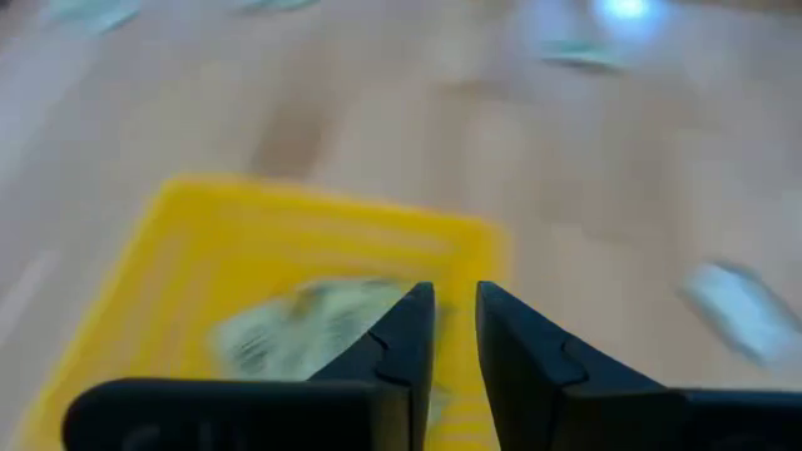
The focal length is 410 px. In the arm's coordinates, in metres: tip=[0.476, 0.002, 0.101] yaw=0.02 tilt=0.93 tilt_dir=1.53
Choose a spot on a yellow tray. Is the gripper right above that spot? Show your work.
Yellow tray: pixel (238, 238)
Going straight down, the gripper lands at: (408, 385)
Offset right in the image: about -0.090 m
Offset up in the image: about 0.066 m
Image right, in the arm's axes = (cos(yaw), sin(yaw)) = (cos(0.02), sin(0.02)) = (1.000, 0.020)
Image up, in the arm's axes = (-sin(yaw), cos(yaw)) = (-0.020, 1.000)
Move = offset right * image right + offset up * image up = -0.090 * (1.000, 0.020) + 0.066 * (-0.020, 1.000) = (-0.091, 0.064) m
Target = tip + move = (0.476, 0.002) + (-0.091, 0.064) = (0.385, 0.066) m
Distance to move = sqrt((-0.091)^2 + 0.064^2) = 0.111 m
Lined up (within 0.02 m)? 0.111 >= 0.02, so no
